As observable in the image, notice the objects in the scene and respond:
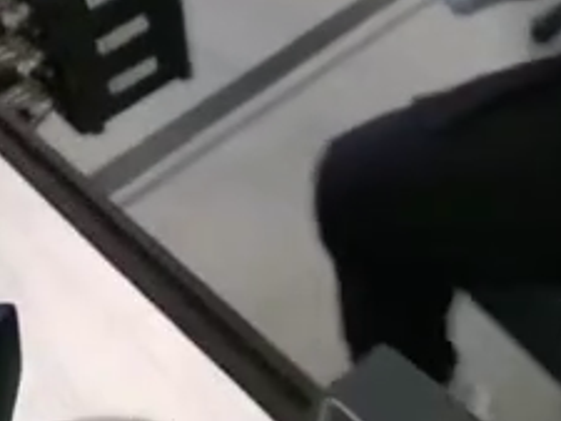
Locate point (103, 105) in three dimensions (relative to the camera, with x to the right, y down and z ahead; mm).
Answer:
(-144, -85, 645)

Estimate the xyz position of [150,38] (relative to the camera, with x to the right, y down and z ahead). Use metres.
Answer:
(-0.106, -0.139, 0.644)

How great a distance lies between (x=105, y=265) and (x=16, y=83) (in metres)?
0.29

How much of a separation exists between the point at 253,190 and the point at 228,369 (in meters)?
0.96

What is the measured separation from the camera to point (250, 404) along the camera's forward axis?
0.966 feet

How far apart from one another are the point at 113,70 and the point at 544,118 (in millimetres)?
326

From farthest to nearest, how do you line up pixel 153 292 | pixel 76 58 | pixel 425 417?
pixel 76 58, pixel 153 292, pixel 425 417

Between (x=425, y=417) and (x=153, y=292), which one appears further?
(x=153, y=292)

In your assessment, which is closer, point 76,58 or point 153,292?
point 153,292

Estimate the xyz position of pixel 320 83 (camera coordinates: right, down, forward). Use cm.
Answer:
(6.7, -22.4, 143.0)

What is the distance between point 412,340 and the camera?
72.5 centimetres

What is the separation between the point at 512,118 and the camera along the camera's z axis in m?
0.60

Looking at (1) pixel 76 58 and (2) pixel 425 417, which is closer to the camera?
(2) pixel 425 417

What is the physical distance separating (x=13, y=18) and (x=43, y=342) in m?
0.33

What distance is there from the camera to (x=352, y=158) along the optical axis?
2.263ft

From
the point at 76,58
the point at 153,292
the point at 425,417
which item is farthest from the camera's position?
the point at 76,58

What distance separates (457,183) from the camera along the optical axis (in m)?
0.61

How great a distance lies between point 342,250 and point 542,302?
188mm

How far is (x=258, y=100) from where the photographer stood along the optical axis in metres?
1.40

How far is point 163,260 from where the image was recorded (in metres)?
0.34

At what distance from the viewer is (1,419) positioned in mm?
97

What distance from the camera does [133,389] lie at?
0.30m

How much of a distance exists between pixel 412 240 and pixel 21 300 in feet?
1.24
